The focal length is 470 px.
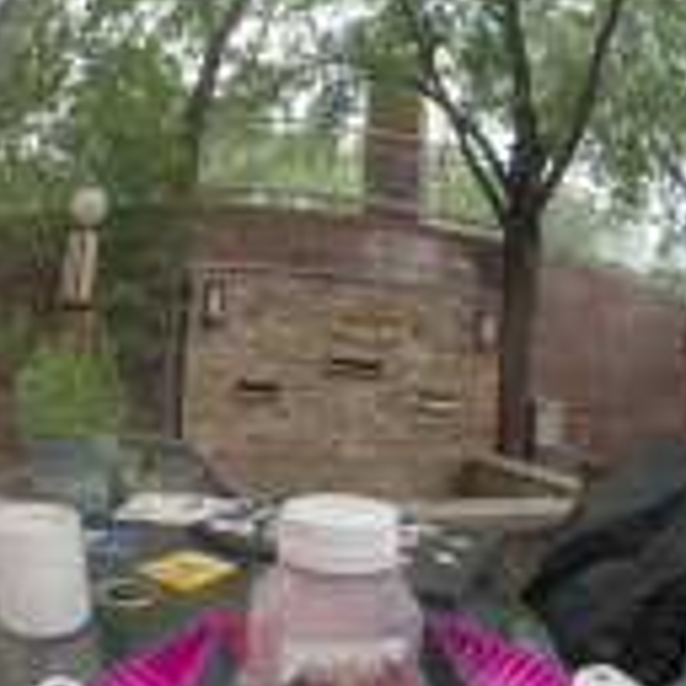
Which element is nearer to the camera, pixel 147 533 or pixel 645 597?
pixel 645 597

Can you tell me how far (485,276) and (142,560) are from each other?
3.75 metres

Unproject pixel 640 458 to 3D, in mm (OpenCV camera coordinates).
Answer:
(416, 139, 542)

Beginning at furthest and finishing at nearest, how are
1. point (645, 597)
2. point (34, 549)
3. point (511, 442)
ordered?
point (511, 442) → point (645, 597) → point (34, 549)

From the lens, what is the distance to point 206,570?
0.45 m

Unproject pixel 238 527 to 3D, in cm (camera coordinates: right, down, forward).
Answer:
(-13.7, 23.5, 56.1)

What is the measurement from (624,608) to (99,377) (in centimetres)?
76.1

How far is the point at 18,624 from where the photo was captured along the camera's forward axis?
0.25 meters

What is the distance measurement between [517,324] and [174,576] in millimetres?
3706

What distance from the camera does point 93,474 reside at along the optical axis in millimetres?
573

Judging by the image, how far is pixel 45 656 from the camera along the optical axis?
23.6 centimetres

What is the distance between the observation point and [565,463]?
385.0 cm

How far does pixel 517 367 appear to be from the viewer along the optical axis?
3.72m

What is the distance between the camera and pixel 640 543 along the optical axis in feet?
1.50

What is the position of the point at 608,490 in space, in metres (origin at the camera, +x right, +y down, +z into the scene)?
(0.371, 0.186, 0.551)

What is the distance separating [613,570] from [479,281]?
11.608 ft

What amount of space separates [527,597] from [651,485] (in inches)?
9.47

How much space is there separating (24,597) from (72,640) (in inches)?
2.10

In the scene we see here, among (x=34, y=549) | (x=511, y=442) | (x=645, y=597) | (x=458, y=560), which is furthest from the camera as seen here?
(x=511, y=442)

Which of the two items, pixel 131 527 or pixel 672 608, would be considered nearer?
pixel 672 608

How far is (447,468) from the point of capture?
3596mm

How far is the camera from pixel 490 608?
1.302ft

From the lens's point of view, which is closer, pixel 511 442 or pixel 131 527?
pixel 131 527
